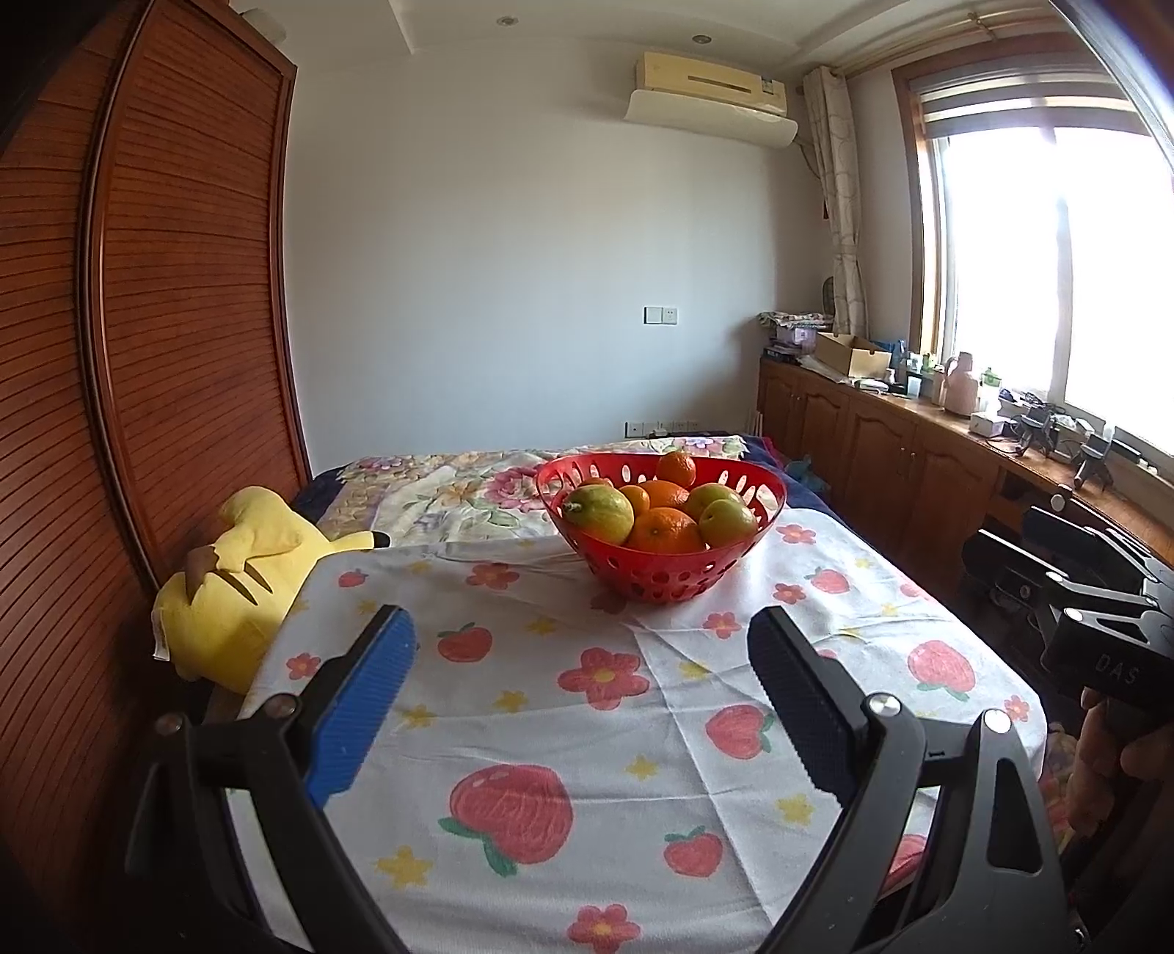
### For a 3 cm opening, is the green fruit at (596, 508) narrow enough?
No

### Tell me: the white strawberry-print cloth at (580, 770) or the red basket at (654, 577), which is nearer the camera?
The white strawberry-print cloth

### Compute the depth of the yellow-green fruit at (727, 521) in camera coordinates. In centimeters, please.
36.8 cm

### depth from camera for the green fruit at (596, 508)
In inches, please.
14.1 in

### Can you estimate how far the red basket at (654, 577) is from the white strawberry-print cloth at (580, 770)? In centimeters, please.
16.8 cm

